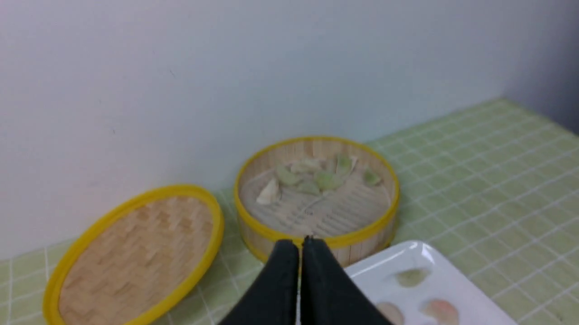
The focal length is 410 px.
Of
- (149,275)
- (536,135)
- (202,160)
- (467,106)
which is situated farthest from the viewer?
(467,106)

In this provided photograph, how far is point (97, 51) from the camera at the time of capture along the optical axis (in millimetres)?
535

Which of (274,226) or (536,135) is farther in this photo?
(536,135)

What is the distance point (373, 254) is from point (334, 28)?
366 mm

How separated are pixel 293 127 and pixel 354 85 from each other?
0.138 meters

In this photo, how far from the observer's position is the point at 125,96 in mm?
582

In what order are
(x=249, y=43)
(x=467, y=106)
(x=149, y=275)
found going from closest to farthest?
1. (x=149, y=275)
2. (x=249, y=43)
3. (x=467, y=106)

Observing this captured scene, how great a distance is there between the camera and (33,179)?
0.591m

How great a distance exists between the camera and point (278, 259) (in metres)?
0.100

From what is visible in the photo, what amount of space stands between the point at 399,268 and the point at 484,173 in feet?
0.971

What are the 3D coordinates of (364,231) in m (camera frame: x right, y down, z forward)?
(0.099, 0.086, 0.552)

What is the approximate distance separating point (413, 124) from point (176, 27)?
0.542 m

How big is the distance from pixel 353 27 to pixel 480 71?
365 mm

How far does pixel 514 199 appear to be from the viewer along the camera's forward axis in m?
0.690

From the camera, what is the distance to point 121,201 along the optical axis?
2.204 feet

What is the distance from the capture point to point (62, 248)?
64.6 cm

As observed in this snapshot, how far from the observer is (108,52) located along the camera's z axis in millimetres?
542

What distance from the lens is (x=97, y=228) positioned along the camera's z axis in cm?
64.6

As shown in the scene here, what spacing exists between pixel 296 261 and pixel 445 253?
22.23 inches

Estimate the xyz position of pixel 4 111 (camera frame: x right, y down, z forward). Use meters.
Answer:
(-0.368, -0.072, 0.526)

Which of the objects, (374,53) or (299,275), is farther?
(374,53)

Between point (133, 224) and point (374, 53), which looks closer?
point (133, 224)

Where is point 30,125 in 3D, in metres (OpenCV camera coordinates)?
(-0.348, -0.057, 0.550)
